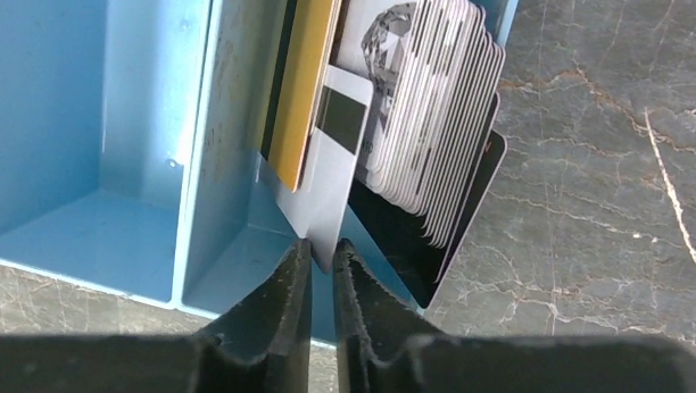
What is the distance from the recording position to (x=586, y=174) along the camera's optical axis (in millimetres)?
198

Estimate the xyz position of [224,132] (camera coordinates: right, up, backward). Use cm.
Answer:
(-3.8, 2.0, -15.0)

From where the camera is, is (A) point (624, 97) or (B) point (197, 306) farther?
(A) point (624, 97)

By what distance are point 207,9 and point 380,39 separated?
0.045 meters

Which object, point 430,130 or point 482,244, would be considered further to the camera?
point 482,244

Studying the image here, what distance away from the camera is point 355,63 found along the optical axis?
0.444 feet

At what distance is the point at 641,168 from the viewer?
19.5 cm

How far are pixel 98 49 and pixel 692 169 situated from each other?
23.9 centimetres

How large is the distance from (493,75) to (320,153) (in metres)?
0.054

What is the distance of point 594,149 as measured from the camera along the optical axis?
0.639ft

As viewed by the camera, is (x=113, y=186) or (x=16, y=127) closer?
(x=16, y=127)

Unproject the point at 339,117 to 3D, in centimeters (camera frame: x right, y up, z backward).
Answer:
(-0.3, 2.2, -13.7)

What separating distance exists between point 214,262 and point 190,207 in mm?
40

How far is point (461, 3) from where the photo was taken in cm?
11.4

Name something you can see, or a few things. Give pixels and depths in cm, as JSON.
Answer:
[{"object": "gold card", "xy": [320, 43], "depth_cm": 14.4}, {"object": "blue tray", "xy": [87, 145], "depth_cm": 20.3}, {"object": "black card", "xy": [422, 262], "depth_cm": 13.9}, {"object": "grey card", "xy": [331, 185], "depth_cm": 13.8}]

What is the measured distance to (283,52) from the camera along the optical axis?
0.183 meters

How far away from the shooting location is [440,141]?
0.123 metres

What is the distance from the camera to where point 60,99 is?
0.180 meters
